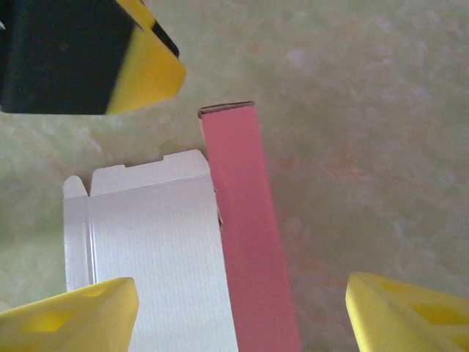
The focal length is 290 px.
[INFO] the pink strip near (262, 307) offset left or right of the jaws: Right 1 centimeter.
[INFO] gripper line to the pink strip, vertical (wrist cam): Down 3 centimeters.
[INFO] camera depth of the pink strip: 13 centimeters.
